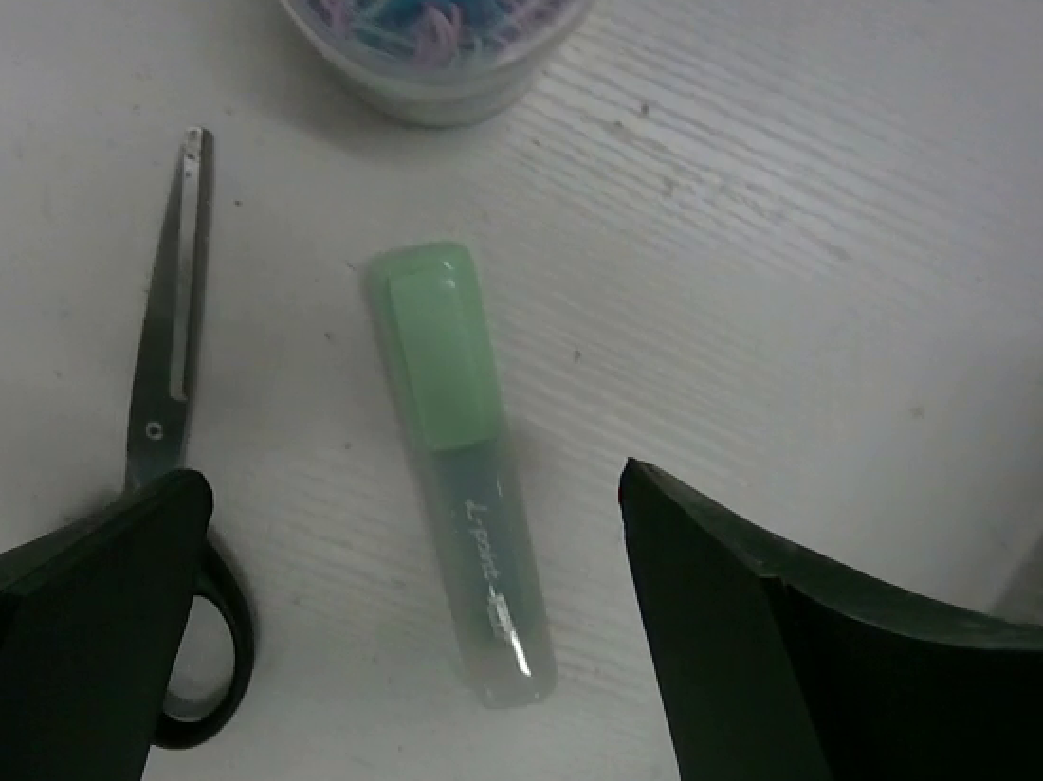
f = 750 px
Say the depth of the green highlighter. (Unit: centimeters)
Roughly 17.6 cm from the viewpoint.
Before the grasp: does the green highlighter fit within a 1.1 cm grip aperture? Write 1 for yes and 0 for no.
0
